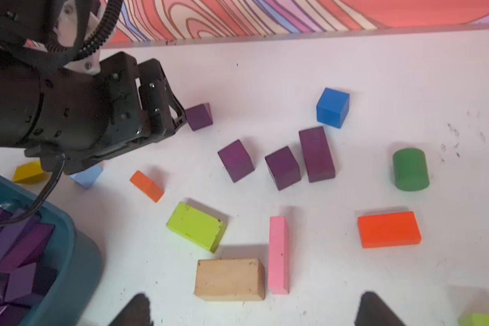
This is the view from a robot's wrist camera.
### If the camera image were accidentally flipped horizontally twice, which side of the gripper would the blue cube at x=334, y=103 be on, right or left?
Right

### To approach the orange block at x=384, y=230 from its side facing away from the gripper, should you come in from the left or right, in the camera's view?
Right

